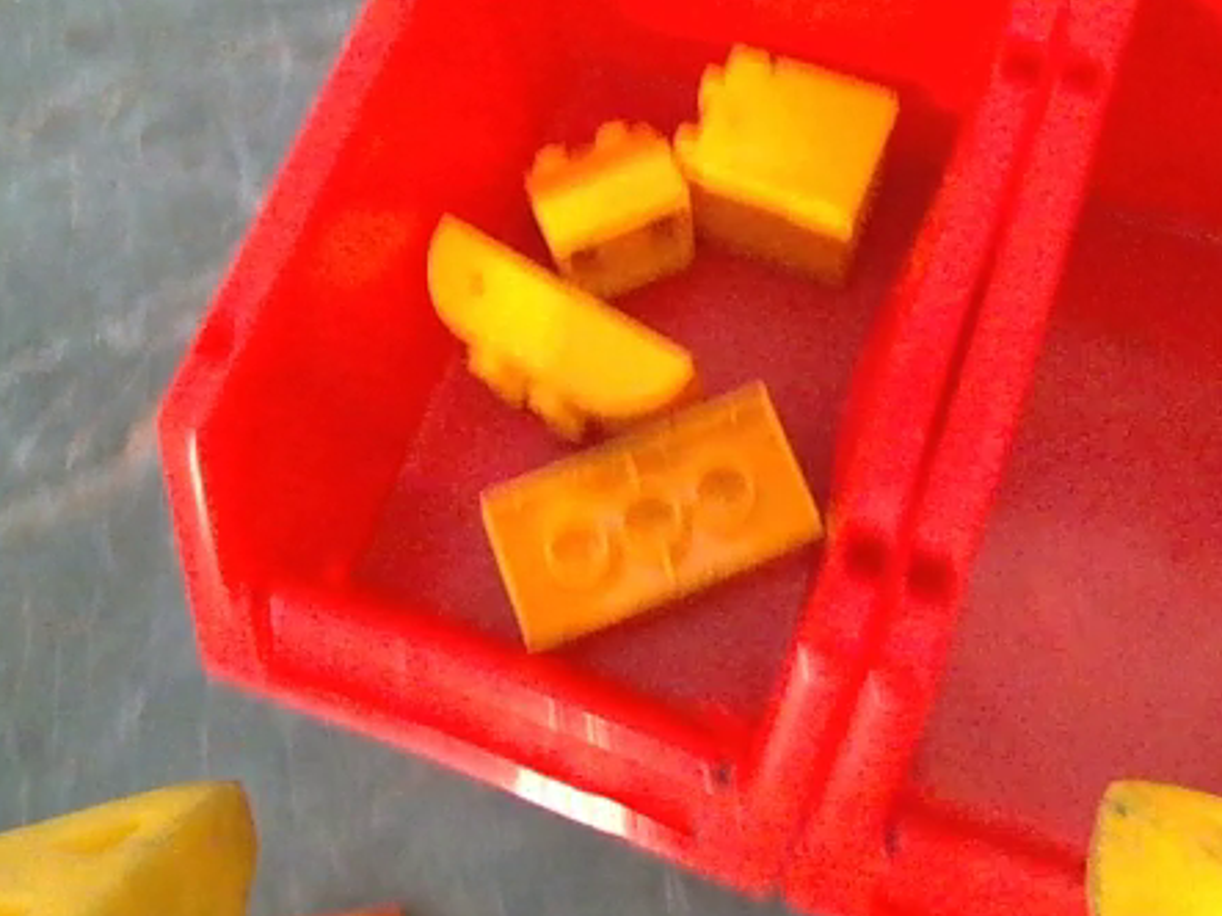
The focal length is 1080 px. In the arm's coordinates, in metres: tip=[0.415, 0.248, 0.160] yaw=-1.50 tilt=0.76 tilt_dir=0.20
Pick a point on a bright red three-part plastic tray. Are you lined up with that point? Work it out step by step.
Bright red three-part plastic tray: pixel (1159, 409)
Going straight down, the gripper lands at: (738, 802)
Gap right in the picture ≈ 0.093 m
Gap up in the picture ≈ 0.082 m
Picture right, in the arm's axes = (cos(yaw), sin(yaw)) = (cos(-1.50), sin(-1.50)) = (0.071, -0.997)
Picture up, in the arm's axes = (-sin(yaw), cos(yaw)) = (0.997, 0.071)
Move = gap right * picture right + gap up * picture up = 0.093 * (0.071, -0.997) + 0.082 * (0.997, 0.071) = (0.088, -0.087) m
New position = tip + move = (0.415, 0.248) + (0.088, -0.087) = (0.503, 0.161) m
Length of the move = sqrt(0.088^2 + (-0.087)^2) = 0.124 m
Lined up (within 0.02 m)? 0.124 >= 0.02, so no
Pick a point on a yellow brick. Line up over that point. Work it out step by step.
Yellow brick: pixel (624, 528)
Going straight down, the gripper lands at: (738, 802)
Gap right in the picture ≈ -0.023 m
Gap up in the picture ≈ 0.052 m
Picture right, in the arm's axes = (cos(yaw), sin(yaw)) = (cos(-1.50), sin(-1.50)) = (0.071, -0.997)
Picture up, in the arm's axes = (-sin(yaw), cos(yaw)) = (0.997, 0.071)
Move = gap right * picture right + gap up * picture up = -0.023 * (0.071, -0.997) + 0.052 * (0.997, 0.071) = (0.050, 0.027) m
New position = tip + move = (0.415, 0.248) + (0.050, 0.027) = (0.465, 0.275) m
Length of the move = sqrt(0.050^2 + 0.027^2) = 0.057 m
Lined up before the move (within 0.02 m)? 0.057 >= 0.02, so no
